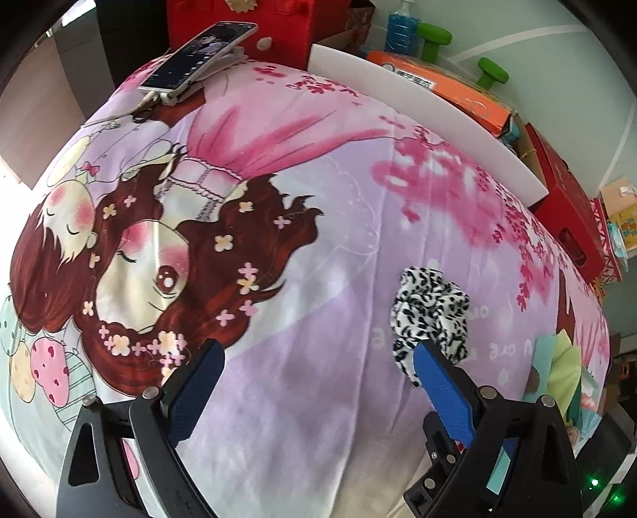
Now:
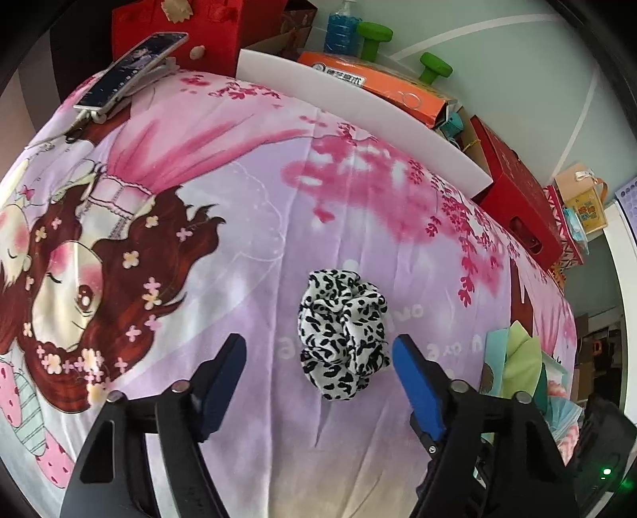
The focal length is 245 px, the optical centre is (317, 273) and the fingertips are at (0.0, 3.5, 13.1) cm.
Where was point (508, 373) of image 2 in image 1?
[552, 378]
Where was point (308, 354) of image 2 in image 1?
[401, 344]
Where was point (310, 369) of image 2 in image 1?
[401, 358]
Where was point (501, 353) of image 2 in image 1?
[547, 358]
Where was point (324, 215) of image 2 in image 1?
[411, 216]
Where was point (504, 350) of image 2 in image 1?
[550, 356]
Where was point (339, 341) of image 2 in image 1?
[432, 333]
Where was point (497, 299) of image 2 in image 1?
[547, 307]
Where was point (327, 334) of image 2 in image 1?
[421, 326]
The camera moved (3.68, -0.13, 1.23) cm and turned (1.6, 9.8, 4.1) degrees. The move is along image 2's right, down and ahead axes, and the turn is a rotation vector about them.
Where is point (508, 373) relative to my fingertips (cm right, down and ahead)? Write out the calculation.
Same point in image 1: (552, 378)
Lens distortion: too large to triangulate
Depth by eye ≈ 17.6 cm
Right of the camera ≈ 19.3 cm
Down from the camera ≈ 10.1 cm
Offset = (right, down, depth) - fingertips = (19.3, 10.1, 17.6) - (0.0, 3.5, 13.1) = (19.3, 6.6, 4.5) cm
If I closed now, would that point be between the fingertips? no
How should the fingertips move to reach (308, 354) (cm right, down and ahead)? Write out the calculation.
Same point in image 1: (401, 344)
Lens distortion: too large to triangulate
Depth by eye ≈ 14.1 cm
Right of the camera = (x - centre x) · depth / focal length = (308 - 317) · 14.1 / 245 = -0.5 cm
Down from the camera = (y - centre y) · depth / focal length = (354 - 273) · 14.1 / 245 = 4.7 cm
Offset = (right, down, depth) - fingertips = (-0.5, 4.7, 14.1) - (0.0, 3.5, 13.1) = (-0.5, 1.2, 1.0) cm
If I closed now, would that point be between the fingertips? maybe
